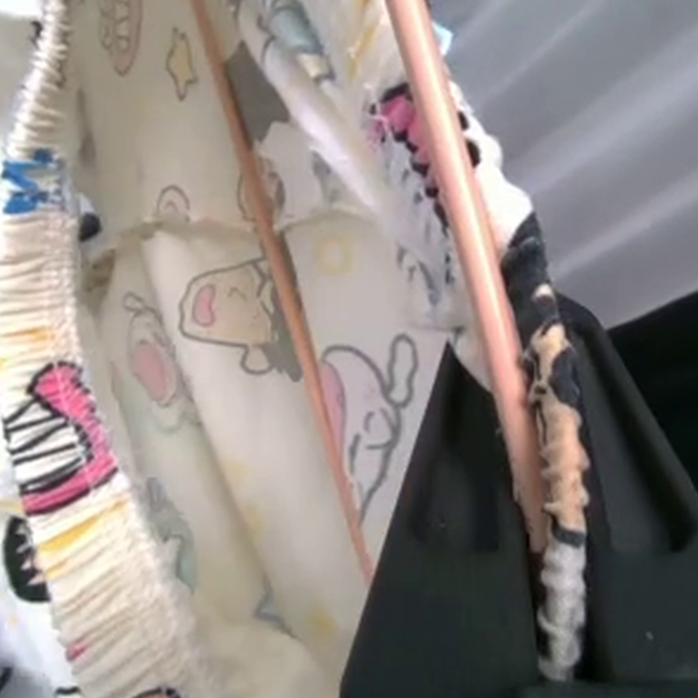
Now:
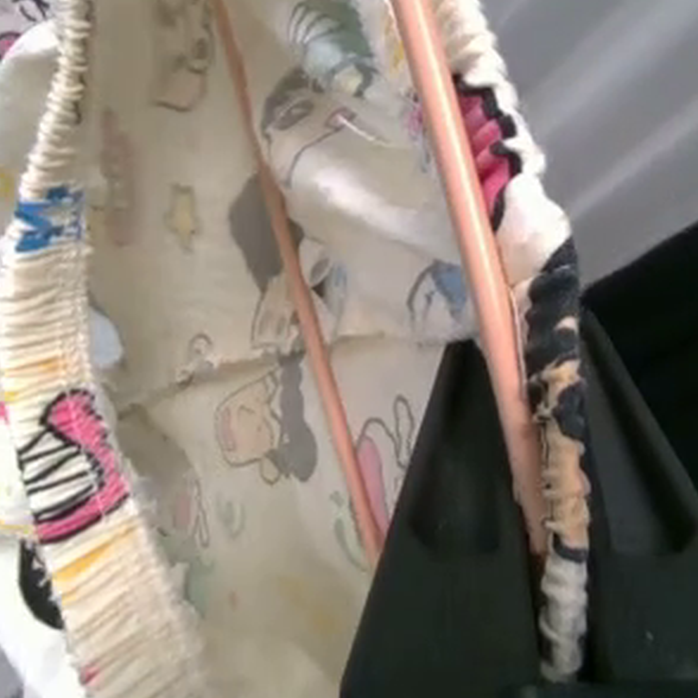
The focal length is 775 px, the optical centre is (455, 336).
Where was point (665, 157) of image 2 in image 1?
[684, 216]
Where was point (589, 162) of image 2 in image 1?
[601, 211]
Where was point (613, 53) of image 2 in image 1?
[644, 108]
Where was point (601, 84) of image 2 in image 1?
[628, 136]
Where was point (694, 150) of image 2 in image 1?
out of view
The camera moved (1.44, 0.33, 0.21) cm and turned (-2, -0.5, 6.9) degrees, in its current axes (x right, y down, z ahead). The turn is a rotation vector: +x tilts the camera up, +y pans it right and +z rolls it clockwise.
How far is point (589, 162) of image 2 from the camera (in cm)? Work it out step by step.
Match in image 1: (601, 211)
Lens distortion: small
Corrected for the turn = (601, 211) rotated by (2, 0.5, -6.9) degrees = (591, 166)
Shift in y = 166 - 162 = 4 px, too small to triangulate
Estimated depth ≈ 142.2 cm
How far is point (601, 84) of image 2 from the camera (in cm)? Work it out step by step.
Match in image 1: (628, 136)
Lens distortion: small
Corrected for the turn = (628, 136) rotated by (2, 0.5, -6.9) degrees = (610, 86)
Shift in x = 610 - 601 = 9 px, too small to triangulate
Estimated depth ≈ 136.6 cm
